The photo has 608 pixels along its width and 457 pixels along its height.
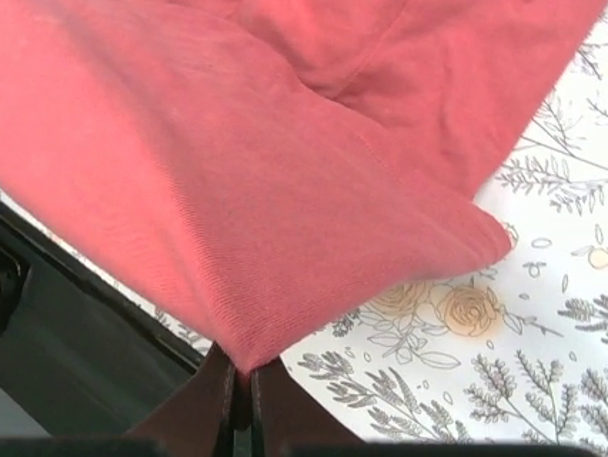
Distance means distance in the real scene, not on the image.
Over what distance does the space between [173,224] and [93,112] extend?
0.051 m

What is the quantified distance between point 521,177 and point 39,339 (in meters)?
0.354

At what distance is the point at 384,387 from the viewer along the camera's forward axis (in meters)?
0.314

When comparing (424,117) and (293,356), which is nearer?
(424,117)

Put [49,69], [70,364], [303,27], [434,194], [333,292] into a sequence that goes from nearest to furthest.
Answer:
1. [333,292]
2. [49,69]
3. [434,194]
4. [303,27]
5. [70,364]

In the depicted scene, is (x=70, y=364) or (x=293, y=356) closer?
(x=293, y=356)

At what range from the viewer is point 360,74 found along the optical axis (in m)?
0.298

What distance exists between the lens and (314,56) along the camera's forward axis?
304 millimetres

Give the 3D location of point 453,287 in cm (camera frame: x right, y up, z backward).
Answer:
(7.7, -3.1, -30.0)

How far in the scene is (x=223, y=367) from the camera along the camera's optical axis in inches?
4.35

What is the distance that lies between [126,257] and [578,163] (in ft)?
0.738

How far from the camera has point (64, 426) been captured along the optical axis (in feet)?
1.329

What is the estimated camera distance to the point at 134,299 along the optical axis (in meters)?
0.377

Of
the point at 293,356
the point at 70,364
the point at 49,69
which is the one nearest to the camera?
the point at 49,69

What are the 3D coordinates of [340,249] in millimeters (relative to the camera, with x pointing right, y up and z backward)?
(10, -6, -160)

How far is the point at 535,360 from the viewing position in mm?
286

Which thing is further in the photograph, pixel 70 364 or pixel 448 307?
pixel 70 364

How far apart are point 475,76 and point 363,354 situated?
0.514 ft

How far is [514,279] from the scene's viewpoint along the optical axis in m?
0.289

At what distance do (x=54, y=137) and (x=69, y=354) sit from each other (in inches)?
11.40

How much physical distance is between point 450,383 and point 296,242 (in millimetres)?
187

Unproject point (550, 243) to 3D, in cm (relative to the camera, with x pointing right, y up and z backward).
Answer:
(11.9, -0.8, -28.3)

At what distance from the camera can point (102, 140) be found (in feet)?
0.516
